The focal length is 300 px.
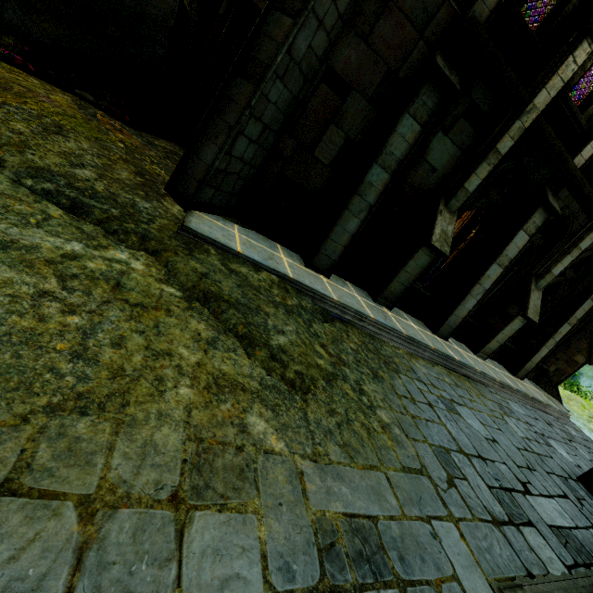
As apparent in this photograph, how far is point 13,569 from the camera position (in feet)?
4.26

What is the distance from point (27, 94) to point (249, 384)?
21.5ft

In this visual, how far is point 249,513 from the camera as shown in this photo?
2.05m

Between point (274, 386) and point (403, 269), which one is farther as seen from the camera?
point (403, 269)

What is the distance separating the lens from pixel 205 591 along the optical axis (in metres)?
1.60

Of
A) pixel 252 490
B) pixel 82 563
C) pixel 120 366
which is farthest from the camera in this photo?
pixel 120 366

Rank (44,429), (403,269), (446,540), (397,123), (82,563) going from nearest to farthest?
(82,563)
(44,429)
(446,540)
(397,123)
(403,269)

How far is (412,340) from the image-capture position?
289 inches

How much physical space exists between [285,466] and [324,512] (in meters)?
0.46

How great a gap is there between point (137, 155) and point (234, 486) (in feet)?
20.9

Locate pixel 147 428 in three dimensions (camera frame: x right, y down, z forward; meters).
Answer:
(-1.07, 0.95, 2.14)

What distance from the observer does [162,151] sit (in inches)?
281

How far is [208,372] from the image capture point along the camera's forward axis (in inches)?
114

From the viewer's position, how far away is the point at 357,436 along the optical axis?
341 cm

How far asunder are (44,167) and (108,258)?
183cm

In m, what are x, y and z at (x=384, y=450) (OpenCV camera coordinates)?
(1.03, 1.82, 3.49)

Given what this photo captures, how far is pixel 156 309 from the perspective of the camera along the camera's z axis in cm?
319

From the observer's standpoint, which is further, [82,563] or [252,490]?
[252,490]

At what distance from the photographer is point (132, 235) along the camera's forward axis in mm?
3967

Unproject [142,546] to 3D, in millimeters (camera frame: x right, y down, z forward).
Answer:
(-836, 1354, 1607)

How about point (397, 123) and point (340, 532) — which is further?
point (397, 123)

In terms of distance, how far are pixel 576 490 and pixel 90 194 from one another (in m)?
10.4

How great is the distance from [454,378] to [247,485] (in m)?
7.00
